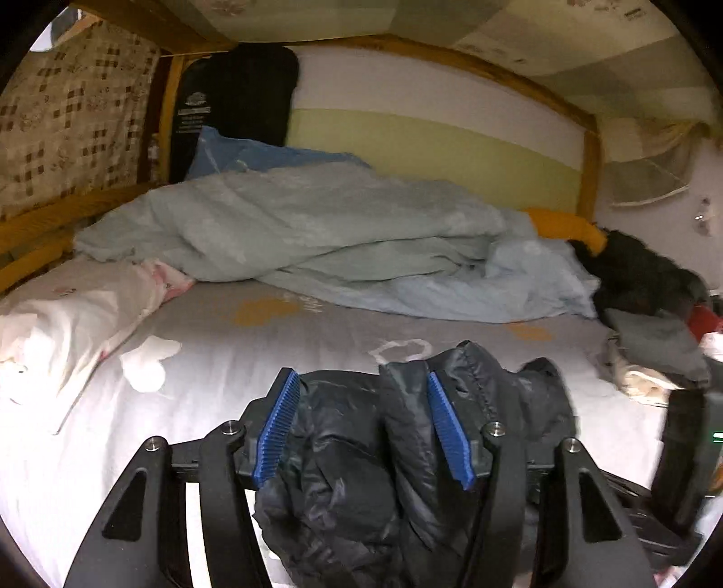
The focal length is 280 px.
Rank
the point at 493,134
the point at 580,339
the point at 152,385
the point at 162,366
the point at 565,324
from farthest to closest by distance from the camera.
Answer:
the point at 493,134 → the point at 565,324 → the point at 580,339 → the point at 162,366 → the point at 152,385

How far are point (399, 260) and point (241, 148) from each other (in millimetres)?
721

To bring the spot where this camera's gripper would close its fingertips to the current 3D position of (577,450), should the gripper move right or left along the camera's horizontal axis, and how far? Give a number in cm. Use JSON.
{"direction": "right", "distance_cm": 6.7}

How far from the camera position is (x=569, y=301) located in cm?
65.1

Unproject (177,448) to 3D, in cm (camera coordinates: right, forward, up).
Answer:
(-5.7, 6.4, -4.5)

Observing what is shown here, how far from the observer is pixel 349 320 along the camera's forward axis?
54.7 cm

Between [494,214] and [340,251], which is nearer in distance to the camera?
[340,251]

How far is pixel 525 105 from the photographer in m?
0.874

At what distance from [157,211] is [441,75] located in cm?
114.4

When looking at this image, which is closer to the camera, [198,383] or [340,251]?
[198,383]

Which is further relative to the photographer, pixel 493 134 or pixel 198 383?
pixel 493 134

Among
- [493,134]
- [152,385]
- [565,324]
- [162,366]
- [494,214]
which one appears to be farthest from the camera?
[493,134]

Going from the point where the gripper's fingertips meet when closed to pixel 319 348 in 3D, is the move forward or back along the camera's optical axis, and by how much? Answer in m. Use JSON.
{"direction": "forward", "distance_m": 0.315}

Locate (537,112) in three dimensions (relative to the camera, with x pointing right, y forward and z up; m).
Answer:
(0.842, 0.886, 0.896)

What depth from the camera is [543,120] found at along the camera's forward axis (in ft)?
2.963

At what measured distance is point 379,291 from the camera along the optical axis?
2.022 feet

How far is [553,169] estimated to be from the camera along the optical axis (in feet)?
3.303

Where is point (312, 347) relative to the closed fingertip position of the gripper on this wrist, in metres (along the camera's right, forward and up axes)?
(-0.077, 0.315, -0.039)

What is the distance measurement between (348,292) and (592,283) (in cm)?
77.5

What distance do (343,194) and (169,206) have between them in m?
0.468

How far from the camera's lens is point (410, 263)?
66.9cm

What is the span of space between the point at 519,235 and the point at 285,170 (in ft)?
2.403

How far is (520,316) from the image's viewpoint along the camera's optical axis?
23.69 inches

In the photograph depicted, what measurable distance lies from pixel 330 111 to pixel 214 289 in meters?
0.795

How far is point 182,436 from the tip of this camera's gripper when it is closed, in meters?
0.248

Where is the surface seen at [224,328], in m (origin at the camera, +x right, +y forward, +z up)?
(-0.240, 0.451, -0.046)

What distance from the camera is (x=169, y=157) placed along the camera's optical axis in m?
0.831
